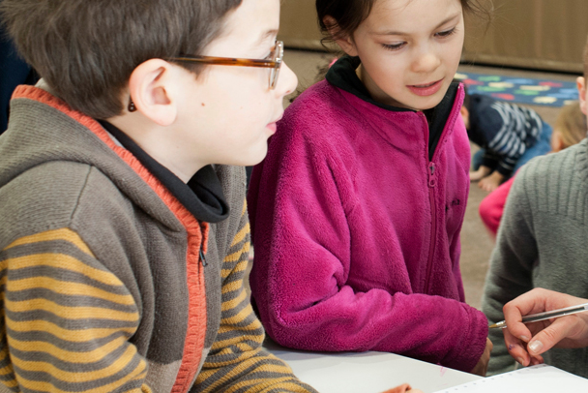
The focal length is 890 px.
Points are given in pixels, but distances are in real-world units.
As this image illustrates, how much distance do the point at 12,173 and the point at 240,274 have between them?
14.7 inches

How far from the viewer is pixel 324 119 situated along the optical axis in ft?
4.97

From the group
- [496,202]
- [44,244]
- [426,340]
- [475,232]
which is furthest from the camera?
[475,232]

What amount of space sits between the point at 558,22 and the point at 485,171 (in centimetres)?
313

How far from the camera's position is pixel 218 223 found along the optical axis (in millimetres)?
1106

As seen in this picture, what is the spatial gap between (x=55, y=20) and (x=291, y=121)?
2.05ft

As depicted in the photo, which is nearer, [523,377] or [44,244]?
[44,244]

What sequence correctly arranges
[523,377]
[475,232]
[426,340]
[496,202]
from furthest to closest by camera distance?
[475,232]
[496,202]
[426,340]
[523,377]

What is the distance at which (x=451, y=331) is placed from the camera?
146 centimetres

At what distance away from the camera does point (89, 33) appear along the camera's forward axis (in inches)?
36.7

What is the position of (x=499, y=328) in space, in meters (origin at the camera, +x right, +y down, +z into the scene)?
(0.38, 0.25, 1.64)

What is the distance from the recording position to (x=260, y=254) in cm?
145

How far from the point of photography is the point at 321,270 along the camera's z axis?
1.40 meters

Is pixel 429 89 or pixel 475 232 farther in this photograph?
pixel 475 232

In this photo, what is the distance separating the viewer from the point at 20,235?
849 millimetres

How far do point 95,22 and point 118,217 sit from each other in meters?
0.20

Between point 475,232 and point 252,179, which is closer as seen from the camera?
point 252,179

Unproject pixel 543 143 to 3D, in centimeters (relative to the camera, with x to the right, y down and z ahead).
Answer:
(100, -21, 350)

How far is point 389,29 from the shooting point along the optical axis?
4.92ft

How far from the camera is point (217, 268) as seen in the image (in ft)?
3.66

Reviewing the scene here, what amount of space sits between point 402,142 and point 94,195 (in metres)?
0.78

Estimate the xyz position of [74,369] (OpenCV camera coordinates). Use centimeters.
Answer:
(-20, 16, 86)

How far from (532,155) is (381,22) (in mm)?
2026
